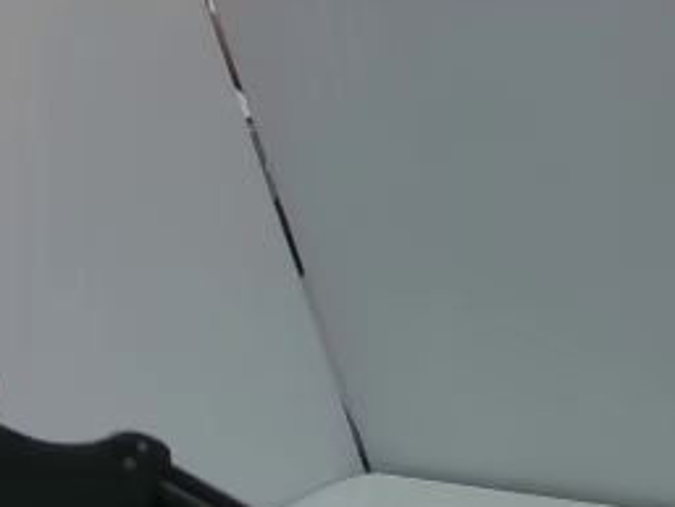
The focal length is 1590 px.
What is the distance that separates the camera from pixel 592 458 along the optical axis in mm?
819

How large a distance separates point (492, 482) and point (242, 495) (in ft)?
0.570

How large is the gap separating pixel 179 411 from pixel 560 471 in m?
0.254

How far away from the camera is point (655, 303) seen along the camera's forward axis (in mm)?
732

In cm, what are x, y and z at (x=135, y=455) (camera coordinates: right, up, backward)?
(-5.6, -5.6, -44.5)

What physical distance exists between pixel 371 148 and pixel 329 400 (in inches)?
7.94

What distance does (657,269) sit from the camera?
723 millimetres

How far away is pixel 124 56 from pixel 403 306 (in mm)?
220

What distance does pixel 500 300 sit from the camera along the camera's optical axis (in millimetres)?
838

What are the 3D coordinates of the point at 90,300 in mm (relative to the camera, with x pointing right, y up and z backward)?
(-145, -29, -953)

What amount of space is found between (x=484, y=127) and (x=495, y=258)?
0.073 m

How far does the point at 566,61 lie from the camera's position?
0.730m

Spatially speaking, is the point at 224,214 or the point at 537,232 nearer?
the point at 537,232

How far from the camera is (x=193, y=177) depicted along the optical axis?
982 mm

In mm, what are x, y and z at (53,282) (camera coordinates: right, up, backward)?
(-164, -18, -944)

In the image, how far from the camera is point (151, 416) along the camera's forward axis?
0.969 m

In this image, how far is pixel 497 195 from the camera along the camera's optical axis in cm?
80.9

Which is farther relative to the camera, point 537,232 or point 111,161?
point 111,161

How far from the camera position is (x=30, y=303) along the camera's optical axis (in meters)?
0.937

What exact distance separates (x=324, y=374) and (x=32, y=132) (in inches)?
9.20
